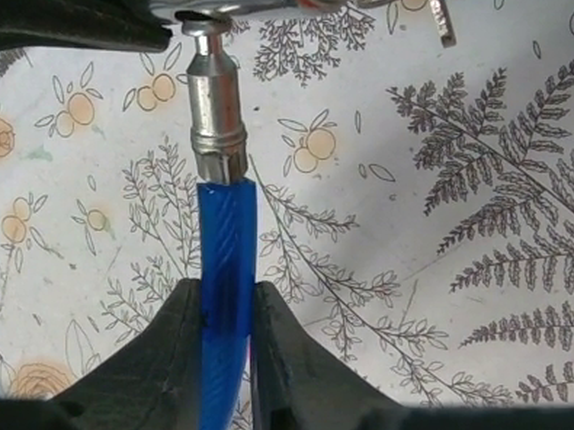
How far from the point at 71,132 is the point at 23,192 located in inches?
1.37

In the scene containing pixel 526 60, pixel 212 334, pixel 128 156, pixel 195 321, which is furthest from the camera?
pixel 128 156

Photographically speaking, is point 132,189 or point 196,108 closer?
point 196,108

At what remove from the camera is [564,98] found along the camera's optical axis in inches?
7.32

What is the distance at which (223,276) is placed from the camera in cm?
13.4

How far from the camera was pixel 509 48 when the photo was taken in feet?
0.617

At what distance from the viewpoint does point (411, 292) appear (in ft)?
0.680

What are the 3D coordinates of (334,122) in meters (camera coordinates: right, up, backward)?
(0.015, 0.030, -0.206)

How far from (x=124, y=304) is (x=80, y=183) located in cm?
5.0

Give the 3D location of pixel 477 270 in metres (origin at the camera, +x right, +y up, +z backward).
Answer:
(0.058, -0.017, -0.200)

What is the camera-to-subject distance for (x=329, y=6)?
100 mm

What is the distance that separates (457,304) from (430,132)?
0.179 feet

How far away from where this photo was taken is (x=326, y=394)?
8.2 centimetres

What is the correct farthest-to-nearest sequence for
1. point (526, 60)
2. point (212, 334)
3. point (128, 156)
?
1. point (128, 156)
2. point (526, 60)
3. point (212, 334)

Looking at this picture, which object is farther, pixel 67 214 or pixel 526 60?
pixel 67 214

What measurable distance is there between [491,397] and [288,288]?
0.241 feet

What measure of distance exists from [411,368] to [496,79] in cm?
9.5

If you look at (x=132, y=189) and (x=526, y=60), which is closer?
(x=526, y=60)

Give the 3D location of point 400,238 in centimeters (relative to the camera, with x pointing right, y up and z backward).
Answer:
(3.6, -0.8, -20.6)

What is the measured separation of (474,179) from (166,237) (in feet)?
0.358

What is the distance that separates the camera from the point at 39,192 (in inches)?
9.70

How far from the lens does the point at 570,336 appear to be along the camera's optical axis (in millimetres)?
195

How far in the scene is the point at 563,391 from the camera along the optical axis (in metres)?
0.198
